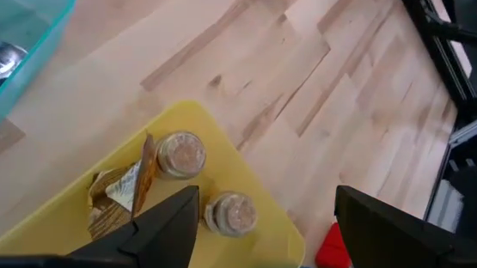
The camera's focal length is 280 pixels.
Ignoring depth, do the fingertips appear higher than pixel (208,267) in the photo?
Yes.
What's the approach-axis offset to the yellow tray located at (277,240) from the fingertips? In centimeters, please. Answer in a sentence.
Looking down the gripper's axis, the fingertips are behind the yellow tray located at (277,240) by 13.6 centimeters.
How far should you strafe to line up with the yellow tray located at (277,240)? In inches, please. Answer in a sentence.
The sideways correction needed to align the end effector with the yellow tray located at (277,240) is 0.9 inches right.
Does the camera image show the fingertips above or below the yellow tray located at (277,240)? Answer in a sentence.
In the camera image, the fingertips are above the yellow tray located at (277,240).
